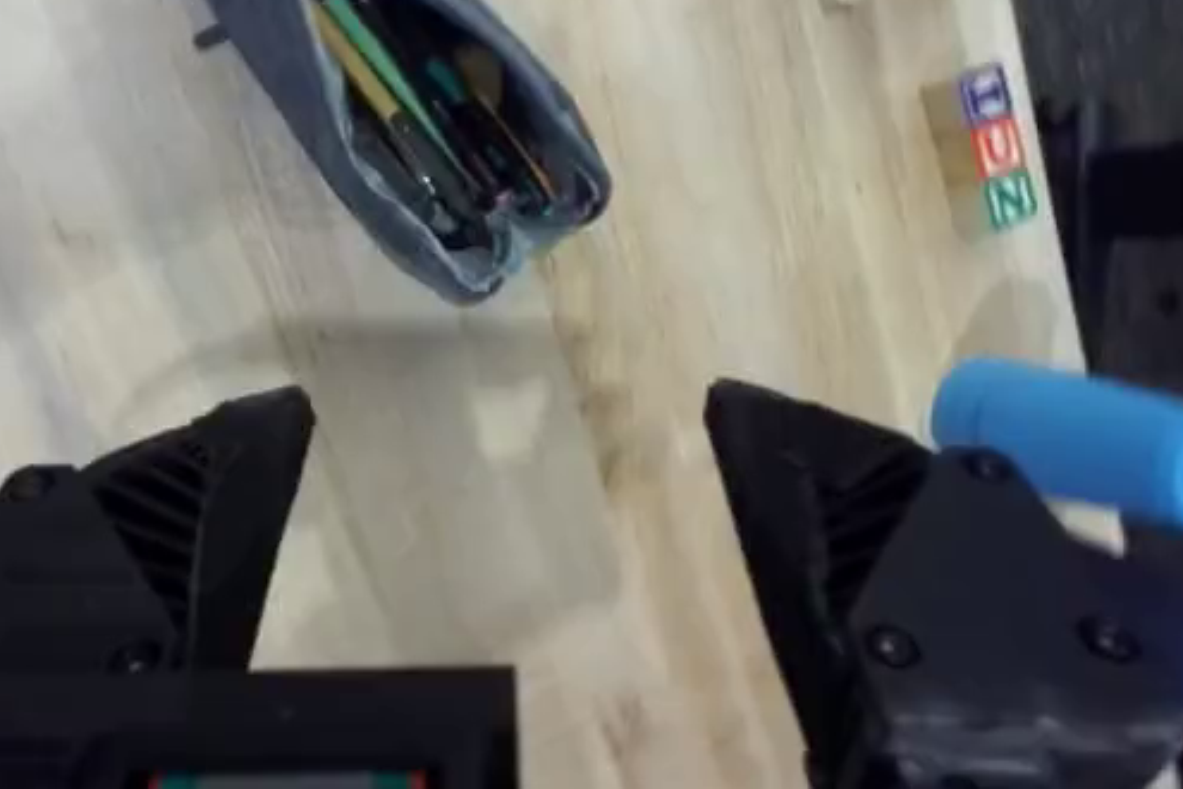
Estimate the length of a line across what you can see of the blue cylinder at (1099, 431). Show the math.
Real span ≈ 6.4 cm
Endpoints: (1081, 502), (1113, 379)
Apparent span = √((1113 − 1081)² + (502 − 379)²) = 127 px
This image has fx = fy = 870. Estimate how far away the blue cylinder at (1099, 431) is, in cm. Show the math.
Depth = focal length × real span ÷ apparent span = 870 × 6.4 ÷ 127 = 43.8 cm
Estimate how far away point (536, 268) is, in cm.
45.6
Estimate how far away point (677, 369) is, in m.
0.480
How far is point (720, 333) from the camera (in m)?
0.483
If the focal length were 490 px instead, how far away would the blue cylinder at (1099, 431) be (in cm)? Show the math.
Depth = focal length × real span ÷ apparent span = 490 × 6.4 ÷ 127 = 24.7 cm
